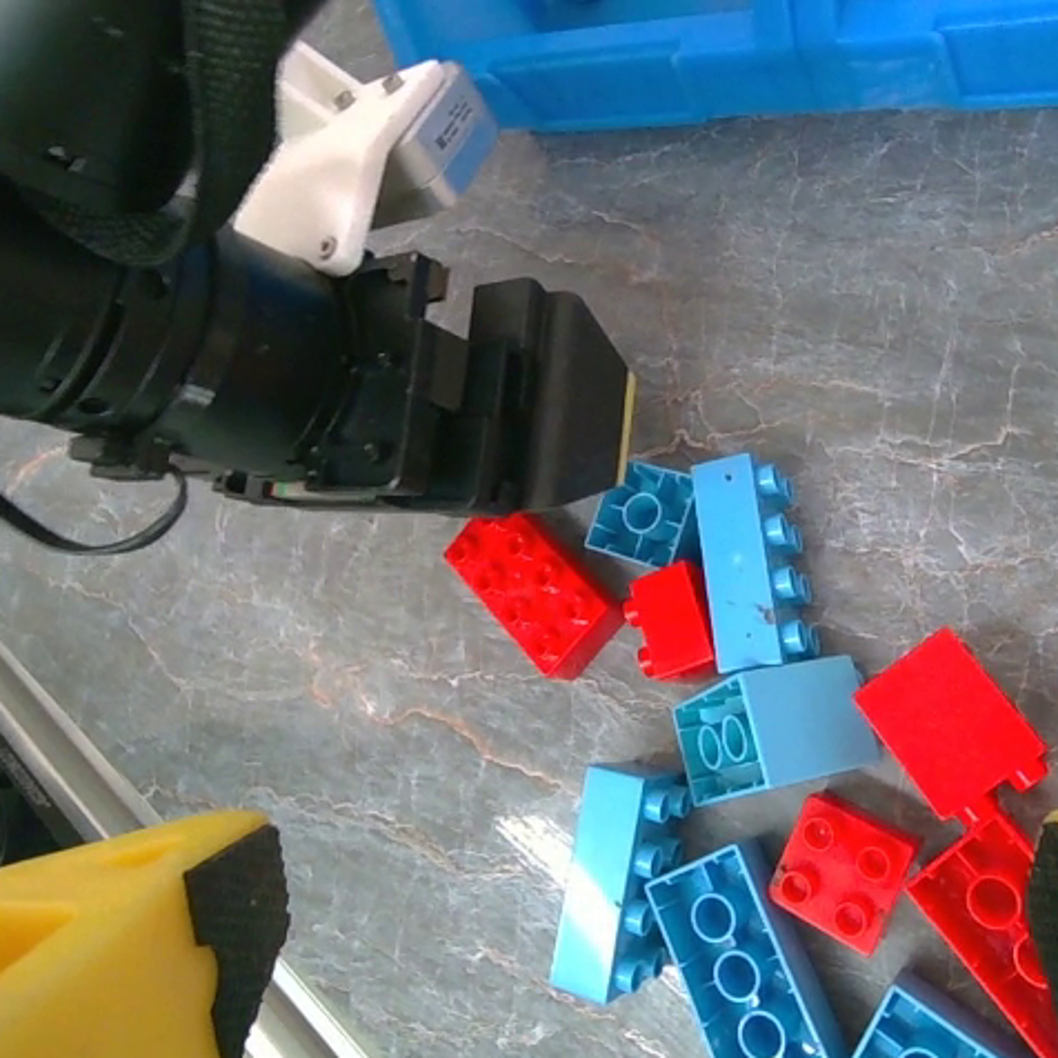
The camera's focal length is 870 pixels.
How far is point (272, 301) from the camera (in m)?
0.193
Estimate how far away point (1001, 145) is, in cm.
28.0
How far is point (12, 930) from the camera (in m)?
0.070
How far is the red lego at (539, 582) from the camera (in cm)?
29.9
